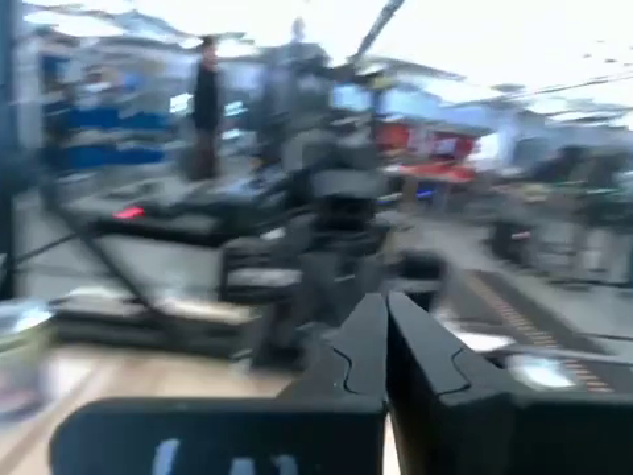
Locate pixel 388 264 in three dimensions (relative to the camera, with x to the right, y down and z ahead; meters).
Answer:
(0.064, 0.024, 0.377)

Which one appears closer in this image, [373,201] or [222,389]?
[373,201]

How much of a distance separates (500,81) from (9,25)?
416.5 centimetres

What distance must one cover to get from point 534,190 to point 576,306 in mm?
1190

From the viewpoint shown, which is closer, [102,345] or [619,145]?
[102,345]

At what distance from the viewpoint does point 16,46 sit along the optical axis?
1.565ft

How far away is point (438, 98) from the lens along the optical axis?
407.5 centimetres

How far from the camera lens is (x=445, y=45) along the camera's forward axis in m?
3.857

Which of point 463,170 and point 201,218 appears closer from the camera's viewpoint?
point 201,218

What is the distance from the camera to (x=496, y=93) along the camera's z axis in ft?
12.969

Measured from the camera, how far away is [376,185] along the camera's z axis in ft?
1.251

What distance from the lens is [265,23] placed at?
322.8 cm

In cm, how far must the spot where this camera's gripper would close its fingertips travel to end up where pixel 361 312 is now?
2.0

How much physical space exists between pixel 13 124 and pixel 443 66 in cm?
402.1

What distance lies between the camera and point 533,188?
4035 millimetres

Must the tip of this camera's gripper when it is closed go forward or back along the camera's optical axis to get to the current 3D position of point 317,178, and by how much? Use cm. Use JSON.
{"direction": "forward", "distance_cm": 28.3}

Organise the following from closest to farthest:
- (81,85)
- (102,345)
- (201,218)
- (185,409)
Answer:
(185,409), (102,345), (201,218), (81,85)

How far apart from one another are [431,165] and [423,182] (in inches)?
7.26

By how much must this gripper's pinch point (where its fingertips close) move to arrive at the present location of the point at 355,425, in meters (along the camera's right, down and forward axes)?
(-0.013, -0.004, -0.074)

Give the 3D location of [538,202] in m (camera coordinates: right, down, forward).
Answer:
(2.155, -0.338, 4.040)

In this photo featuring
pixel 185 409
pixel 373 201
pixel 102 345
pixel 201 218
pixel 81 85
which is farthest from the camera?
pixel 81 85

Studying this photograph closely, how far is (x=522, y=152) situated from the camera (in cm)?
401.6

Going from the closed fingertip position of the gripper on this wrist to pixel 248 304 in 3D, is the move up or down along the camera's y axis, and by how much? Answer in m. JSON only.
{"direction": "down", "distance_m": 0.037}

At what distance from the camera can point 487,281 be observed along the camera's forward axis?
150.40 inches

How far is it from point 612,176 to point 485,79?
1.476 meters

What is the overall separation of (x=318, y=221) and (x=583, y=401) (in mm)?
348

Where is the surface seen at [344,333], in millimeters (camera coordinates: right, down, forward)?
(5, 18, 80)
